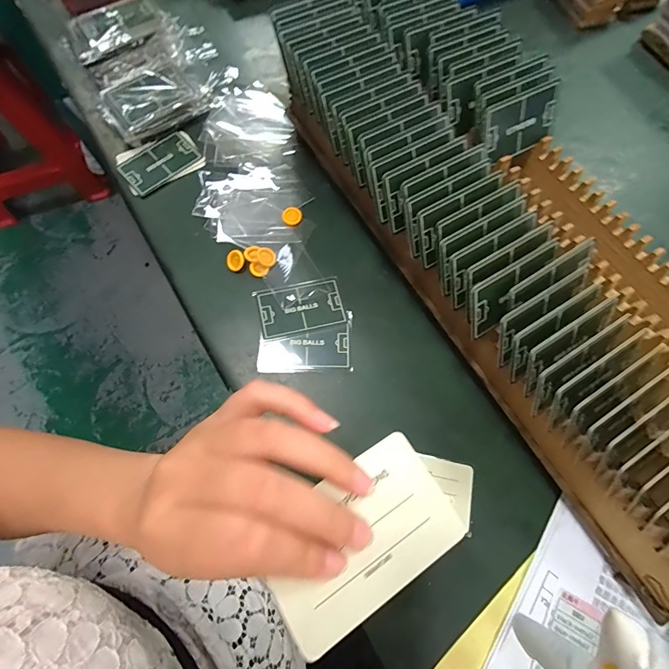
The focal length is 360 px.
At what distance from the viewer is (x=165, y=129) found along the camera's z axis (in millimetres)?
416

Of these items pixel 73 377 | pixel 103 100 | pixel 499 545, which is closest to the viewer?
pixel 499 545

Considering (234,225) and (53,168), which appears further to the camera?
(53,168)

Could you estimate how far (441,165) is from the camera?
0.948ft

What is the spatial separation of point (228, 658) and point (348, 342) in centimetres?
28.7

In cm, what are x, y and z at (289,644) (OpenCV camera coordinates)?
(-4.5, 30.9, 36.0)

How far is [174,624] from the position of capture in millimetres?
309

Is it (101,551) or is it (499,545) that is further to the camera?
(101,551)

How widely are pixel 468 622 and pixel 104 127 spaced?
61.9cm

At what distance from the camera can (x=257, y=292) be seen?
1.190ft

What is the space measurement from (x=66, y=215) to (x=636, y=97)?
1574mm

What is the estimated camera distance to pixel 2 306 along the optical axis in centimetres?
116.1

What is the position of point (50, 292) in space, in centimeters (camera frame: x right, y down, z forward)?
(-94.0, -13.8, 119.5)

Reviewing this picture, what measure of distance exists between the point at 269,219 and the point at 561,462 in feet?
1.168

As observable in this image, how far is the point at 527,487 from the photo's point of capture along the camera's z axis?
317 millimetres

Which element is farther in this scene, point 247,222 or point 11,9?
point 11,9

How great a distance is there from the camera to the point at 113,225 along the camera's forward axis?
1248 millimetres

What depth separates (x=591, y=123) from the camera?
1.436 feet

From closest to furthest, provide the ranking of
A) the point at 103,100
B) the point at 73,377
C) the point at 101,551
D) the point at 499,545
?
the point at 499,545
the point at 101,551
the point at 103,100
the point at 73,377

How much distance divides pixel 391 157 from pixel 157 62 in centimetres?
33.0

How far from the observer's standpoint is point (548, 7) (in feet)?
1.718

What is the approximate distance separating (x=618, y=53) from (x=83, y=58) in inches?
26.46

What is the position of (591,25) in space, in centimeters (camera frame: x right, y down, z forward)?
(35.1, -42.3, 49.4)
